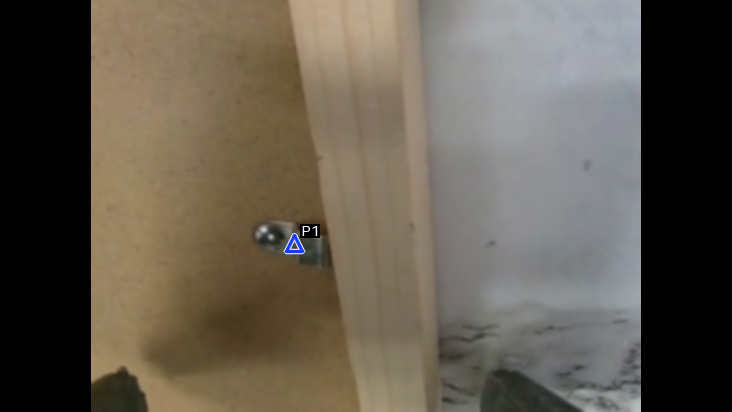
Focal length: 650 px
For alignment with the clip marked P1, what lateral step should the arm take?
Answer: left by 0.3 centimeters
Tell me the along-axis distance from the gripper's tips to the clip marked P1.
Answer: 1.6 centimeters
